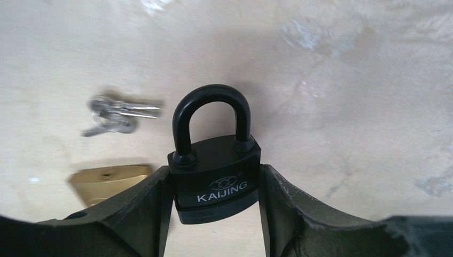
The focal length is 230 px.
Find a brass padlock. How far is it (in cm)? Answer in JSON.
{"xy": [98, 183], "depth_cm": 17.5}
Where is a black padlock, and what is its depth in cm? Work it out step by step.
Location: (214, 164)
Opposite edges: (168, 160), (258, 145)
Size in the image = √((258 - 168)² + (160 - 145)²) = 91 px
Physical size ≈ 5.2 cm
Distance from the camera = focal length · physical size / size in the image = 230 · 5.2 / 91 = 13.1 cm
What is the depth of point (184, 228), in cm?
23.1
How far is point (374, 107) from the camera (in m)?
0.151
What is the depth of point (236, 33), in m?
0.129
